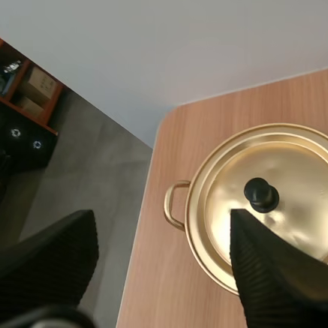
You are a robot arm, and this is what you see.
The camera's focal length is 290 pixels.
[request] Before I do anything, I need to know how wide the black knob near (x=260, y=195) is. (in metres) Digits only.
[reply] 0.034
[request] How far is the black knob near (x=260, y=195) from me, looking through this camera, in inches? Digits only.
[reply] 9.7
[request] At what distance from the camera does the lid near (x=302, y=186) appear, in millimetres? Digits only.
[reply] 258
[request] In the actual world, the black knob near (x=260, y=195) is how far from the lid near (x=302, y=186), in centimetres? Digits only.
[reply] 4.1
